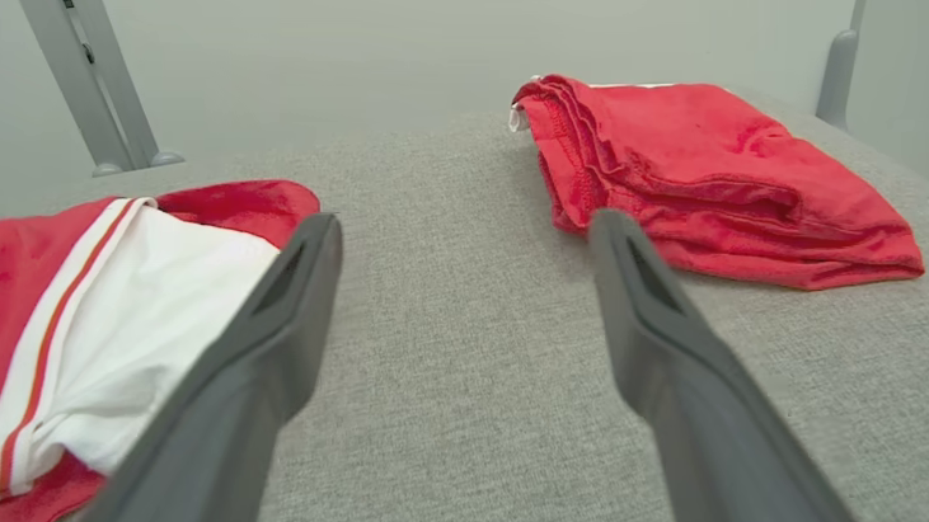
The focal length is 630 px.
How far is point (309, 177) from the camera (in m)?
0.40
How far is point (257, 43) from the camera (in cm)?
72.7
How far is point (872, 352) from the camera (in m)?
0.24
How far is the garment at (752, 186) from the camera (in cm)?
28.4
